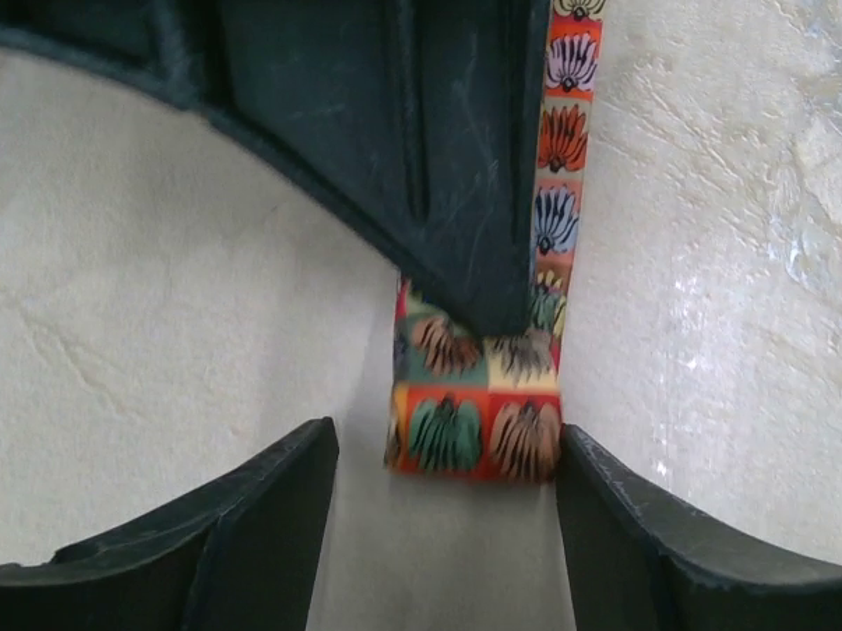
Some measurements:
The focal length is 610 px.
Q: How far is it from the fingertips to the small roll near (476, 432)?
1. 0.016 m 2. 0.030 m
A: 1
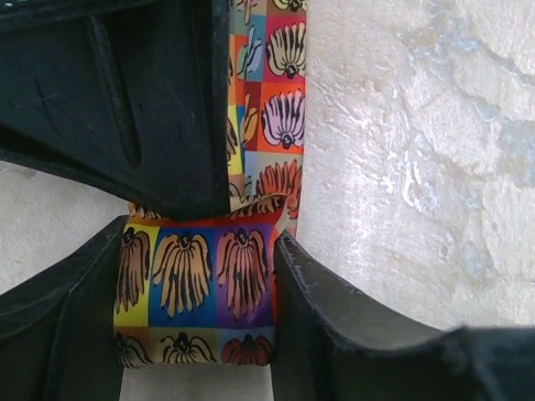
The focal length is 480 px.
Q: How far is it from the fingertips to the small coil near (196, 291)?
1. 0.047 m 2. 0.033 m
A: 2
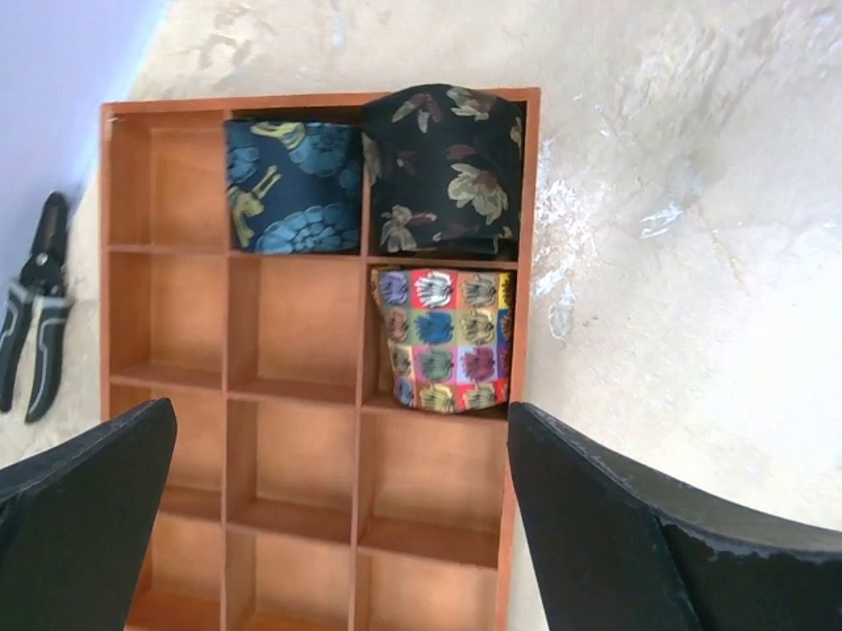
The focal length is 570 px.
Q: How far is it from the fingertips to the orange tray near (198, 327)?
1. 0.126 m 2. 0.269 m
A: 2
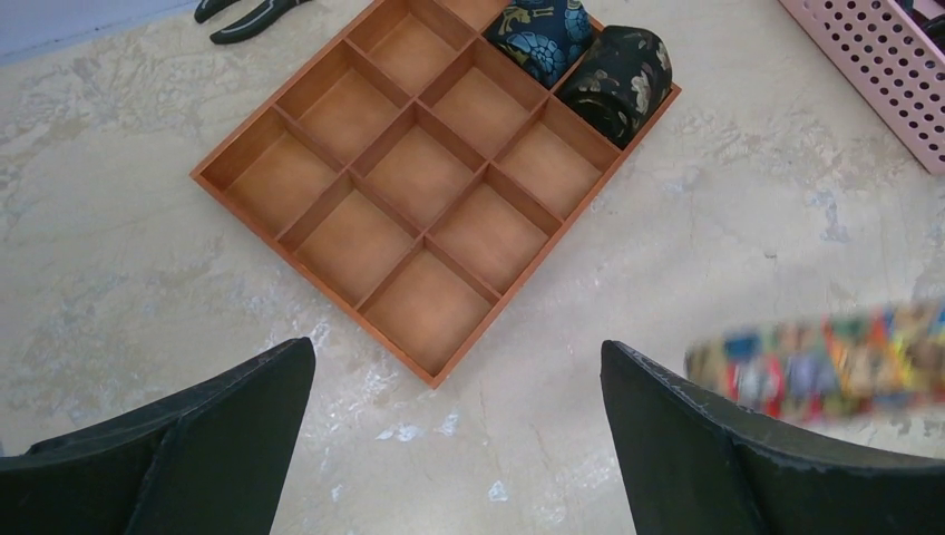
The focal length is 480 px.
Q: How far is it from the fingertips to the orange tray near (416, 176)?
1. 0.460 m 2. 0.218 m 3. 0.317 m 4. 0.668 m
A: 3
